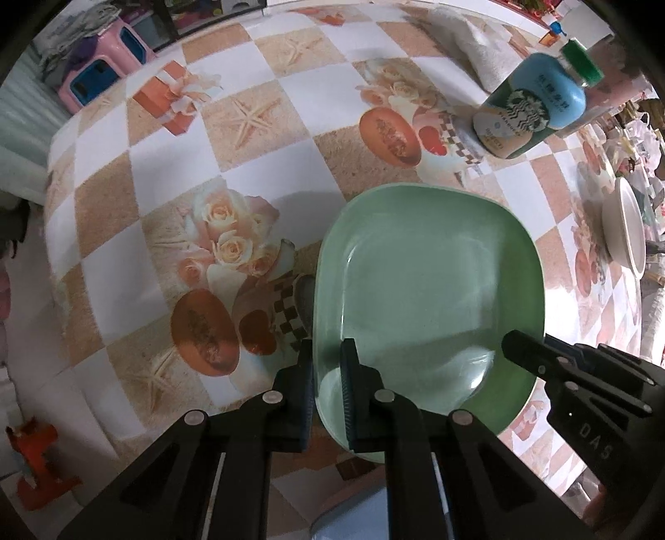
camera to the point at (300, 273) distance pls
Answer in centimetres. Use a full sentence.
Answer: From where the picture was taken, the point at (300, 273) is about 13.9 cm away.
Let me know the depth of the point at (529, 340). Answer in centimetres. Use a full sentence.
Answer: In this image, the depth of the point at (529, 340) is roughly 10.7 cm.
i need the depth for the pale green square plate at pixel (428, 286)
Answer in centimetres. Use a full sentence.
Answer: In camera coordinates, the pale green square plate at pixel (428, 286) has a depth of 13.5 cm.
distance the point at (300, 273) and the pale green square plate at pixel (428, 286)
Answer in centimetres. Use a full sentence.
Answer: The 3D distance between the point at (300, 273) and the pale green square plate at pixel (428, 286) comes to 7.2 cm.
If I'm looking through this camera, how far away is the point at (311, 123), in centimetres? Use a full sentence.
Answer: The point at (311, 123) sits 14.2 cm from the camera.
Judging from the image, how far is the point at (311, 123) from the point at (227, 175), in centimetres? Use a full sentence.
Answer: The real-world distance between the point at (311, 123) and the point at (227, 175) is approximately 6.3 cm.
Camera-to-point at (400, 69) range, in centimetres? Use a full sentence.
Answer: From the look of it, the point at (400, 69) is 15.0 cm from the camera.
